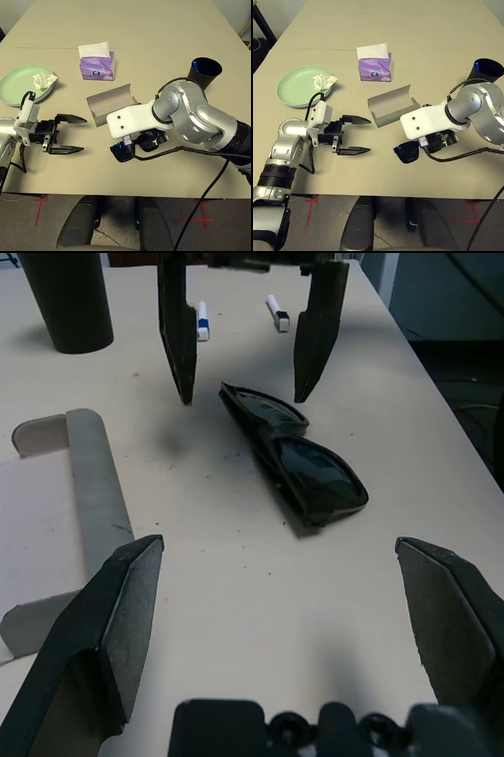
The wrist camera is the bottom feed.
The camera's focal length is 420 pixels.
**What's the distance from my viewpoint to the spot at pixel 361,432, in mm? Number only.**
273

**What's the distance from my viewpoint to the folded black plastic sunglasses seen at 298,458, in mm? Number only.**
226

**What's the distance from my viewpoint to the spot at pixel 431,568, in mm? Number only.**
101

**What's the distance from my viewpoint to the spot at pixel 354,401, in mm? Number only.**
304

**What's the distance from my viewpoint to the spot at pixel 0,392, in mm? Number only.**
337

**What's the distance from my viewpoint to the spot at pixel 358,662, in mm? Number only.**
155

